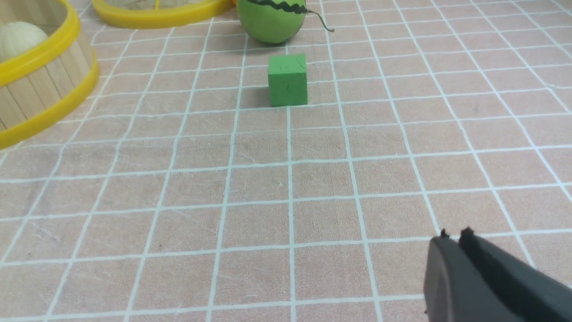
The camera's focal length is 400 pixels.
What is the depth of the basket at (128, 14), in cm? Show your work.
Physical span ≈ 16.0 cm
Opposite edges: (98, 14), (220, 14)
Span in the image = 220 - 98 = 122 px
Depth = focal length × physical span / span in the image = 400 × 16.0 / 122 = 52.5 cm
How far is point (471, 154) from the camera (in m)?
0.32
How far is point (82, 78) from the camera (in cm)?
40.7
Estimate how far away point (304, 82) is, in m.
0.36
